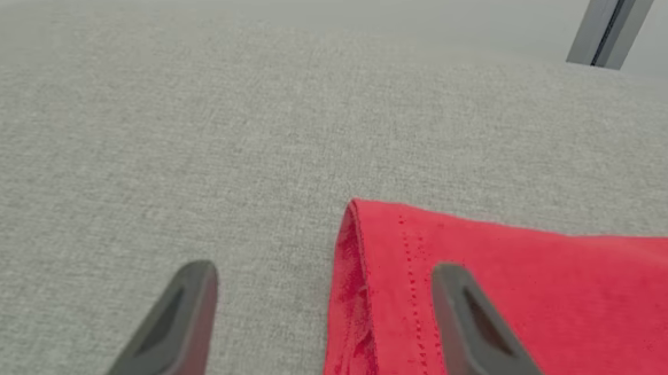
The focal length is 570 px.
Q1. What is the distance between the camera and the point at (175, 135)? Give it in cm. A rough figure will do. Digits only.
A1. 25

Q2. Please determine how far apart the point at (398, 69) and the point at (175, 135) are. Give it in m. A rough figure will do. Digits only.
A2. 0.14

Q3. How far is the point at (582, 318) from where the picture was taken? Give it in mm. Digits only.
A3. 172

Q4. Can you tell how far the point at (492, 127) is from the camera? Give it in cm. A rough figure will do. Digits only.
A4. 28

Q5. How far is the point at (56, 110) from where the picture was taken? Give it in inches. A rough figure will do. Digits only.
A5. 10

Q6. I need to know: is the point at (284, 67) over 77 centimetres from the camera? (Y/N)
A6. N.

